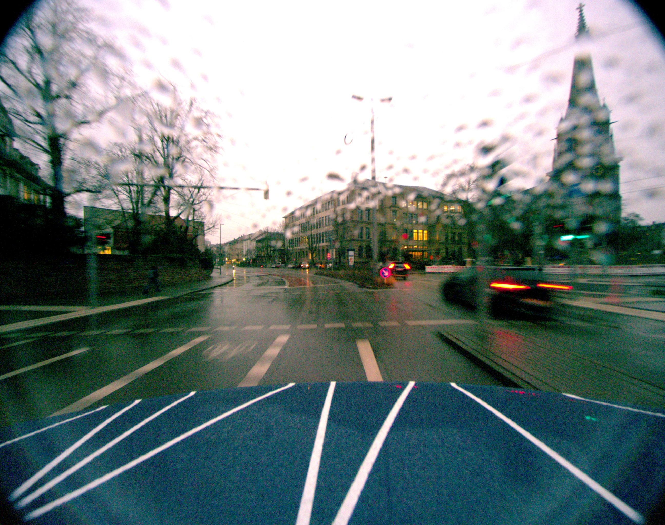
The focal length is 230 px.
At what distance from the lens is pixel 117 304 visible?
11.2 metres

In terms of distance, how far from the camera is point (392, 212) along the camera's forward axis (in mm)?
58951

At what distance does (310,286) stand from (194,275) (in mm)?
12840

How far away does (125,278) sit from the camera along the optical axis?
49.4ft

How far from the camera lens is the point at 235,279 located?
2889 centimetres

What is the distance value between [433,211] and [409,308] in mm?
63389

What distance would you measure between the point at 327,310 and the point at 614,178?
11209 centimetres

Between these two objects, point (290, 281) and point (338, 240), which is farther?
point (338, 240)

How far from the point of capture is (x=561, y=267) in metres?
27.9

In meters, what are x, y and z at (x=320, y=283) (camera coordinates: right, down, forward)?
(-1.08, 1.51, 19.22)

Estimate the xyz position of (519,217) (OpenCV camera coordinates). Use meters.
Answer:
(32.94, -8.47, 41.45)

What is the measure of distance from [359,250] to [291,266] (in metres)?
21.8

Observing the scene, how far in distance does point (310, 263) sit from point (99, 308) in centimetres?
5217

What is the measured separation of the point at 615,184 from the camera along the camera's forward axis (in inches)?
2853

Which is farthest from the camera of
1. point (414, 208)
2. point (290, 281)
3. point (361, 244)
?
point (414, 208)

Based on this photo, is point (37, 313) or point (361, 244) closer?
point (37, 313)

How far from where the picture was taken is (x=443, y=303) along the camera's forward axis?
9.11 metres

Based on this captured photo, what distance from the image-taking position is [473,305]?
14.3ft

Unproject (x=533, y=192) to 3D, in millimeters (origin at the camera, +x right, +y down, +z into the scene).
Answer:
(37756, -13772, 44213)

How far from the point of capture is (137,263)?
52.0 ft

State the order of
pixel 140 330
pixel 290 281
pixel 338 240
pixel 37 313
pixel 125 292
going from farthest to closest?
pixel 338 240
pixel 290 281
pixel 125 292
pixel 37 313
pixel 140 330

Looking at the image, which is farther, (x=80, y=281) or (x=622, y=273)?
(x=622, y=273)

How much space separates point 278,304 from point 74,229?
10203 millimetres
